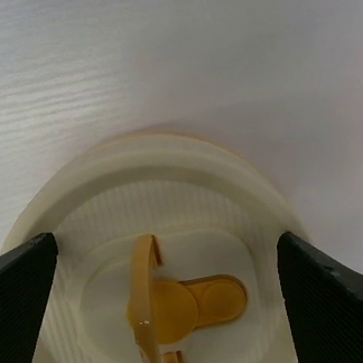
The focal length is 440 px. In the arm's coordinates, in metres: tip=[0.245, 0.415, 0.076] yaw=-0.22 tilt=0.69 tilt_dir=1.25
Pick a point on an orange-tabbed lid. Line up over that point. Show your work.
Orange-tabbed lid: at (95, 223)
Spot straight below the gripper: (162, 241)
Error right in the picture: about -0.023 m
Error up in the picture: about 0.006 m
Picture right, in the arm's axes = (cos(yaw), sin(yaw)) = (cos(-0.22), sin(-0.22)) = (0.976, -0.218)
Picture up, in the arm's axes = (-sin(yaw), cos(yaw)) = (0.218, 0.976)
Move = error right * picture right + error up * picture up = -0.023 * (0.976, -0.218) + 0.006 * (0.218, 0.976) = (-0.021, 0.011) m
Goal = tip + move = (0.245, 0.415) + (-0.021, 0.011) = (0.224, 0.426) m
Length of the move = sqrt((-0.021)^2 + 0.011^2) = 0.024 m
Lined up to begin with (within 0.02 m)? 0.024 >= 0.02, so no
